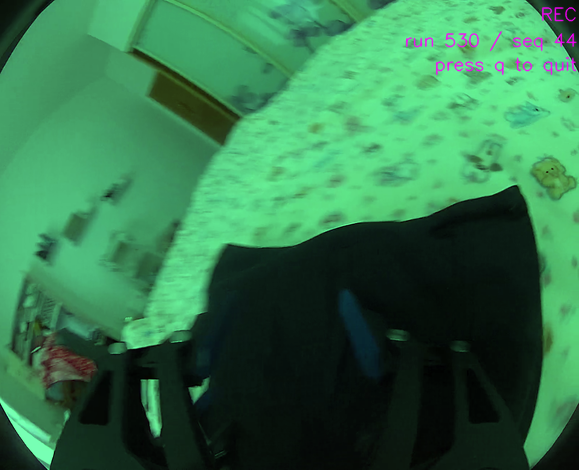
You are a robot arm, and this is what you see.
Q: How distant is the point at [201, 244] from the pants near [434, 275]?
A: I'd say 608 mm.
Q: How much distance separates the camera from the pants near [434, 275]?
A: It's about 100 mm away.
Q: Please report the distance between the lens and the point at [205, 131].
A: 3009 mm or so.
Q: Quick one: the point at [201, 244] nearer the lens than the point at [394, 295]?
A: No.
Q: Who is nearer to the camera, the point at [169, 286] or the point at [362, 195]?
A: The point at [362, 195] is closer to the camera.
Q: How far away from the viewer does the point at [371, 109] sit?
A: Looks like 246 mm.
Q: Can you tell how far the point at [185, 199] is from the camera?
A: 2633 mm, roughly.
